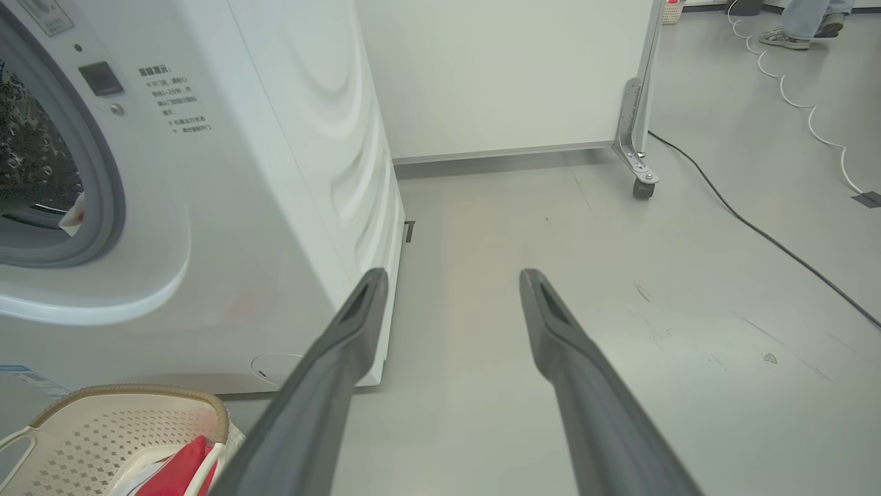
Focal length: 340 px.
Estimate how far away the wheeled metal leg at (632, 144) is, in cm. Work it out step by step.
True size ~ 24.7 cm
Opposite edges: (624, 95), (641, 198)
Size in the image = sqrt((641 - 624)**2 + (198 - 95)**2) = 104 px
Depth = focal length * true size / size in the image = 340 * 24.7 / 104 = 80.8 cm
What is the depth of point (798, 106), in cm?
103.6
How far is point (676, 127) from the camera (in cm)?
100.6
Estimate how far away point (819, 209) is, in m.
0.687
